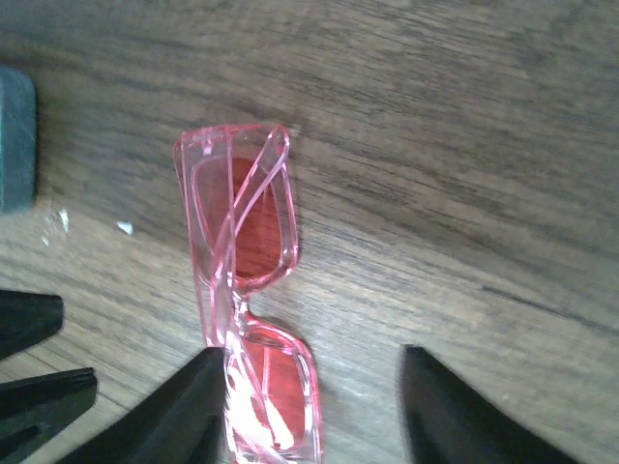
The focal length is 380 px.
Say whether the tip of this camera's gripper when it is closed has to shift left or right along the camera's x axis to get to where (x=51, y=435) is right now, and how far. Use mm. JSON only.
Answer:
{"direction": "left", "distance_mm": 77}

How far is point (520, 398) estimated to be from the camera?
13.5cm

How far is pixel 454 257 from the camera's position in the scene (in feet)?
0.439

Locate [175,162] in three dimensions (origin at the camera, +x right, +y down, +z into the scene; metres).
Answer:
(-0.056, -0.029, 0.160)

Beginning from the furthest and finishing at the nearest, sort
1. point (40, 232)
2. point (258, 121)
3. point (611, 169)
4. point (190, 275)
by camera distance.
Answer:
point (40, 232) → point (190, 275) → point (258, 121) → point (611, 169)

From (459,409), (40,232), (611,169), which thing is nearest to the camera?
(459,409)

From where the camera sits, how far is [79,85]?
168 mm

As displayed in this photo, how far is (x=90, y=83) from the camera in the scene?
16.6 cm

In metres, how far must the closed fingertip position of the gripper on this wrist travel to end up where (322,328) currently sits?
0.058

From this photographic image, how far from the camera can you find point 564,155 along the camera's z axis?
0.390 feet

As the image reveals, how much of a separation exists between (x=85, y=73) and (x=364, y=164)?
0.430 ft

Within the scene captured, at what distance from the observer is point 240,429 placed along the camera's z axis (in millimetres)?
170

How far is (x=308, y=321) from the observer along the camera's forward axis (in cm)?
15.4

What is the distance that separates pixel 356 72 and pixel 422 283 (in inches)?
3.13

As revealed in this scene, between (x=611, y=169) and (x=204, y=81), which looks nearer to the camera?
(x=611, y=169)

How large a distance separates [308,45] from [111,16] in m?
0.089

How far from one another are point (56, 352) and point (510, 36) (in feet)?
0.816

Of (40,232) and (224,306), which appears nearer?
(224,306)

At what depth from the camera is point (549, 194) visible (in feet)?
0.400

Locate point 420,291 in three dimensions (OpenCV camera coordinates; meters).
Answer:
(0.042, 0.022, 0.139)

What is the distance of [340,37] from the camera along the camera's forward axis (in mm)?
133

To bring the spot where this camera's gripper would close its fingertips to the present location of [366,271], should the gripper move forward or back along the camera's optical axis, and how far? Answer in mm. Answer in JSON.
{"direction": "forward", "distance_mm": 49}

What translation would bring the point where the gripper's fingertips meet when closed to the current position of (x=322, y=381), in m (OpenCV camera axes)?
(0.005, 0.028, 0.061)

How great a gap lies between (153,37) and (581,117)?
0.160m

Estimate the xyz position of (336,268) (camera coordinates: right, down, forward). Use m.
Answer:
(0.011, 0.014, 0.147)

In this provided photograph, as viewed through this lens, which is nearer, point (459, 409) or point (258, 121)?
point (459, 409)

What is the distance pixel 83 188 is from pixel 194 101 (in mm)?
72
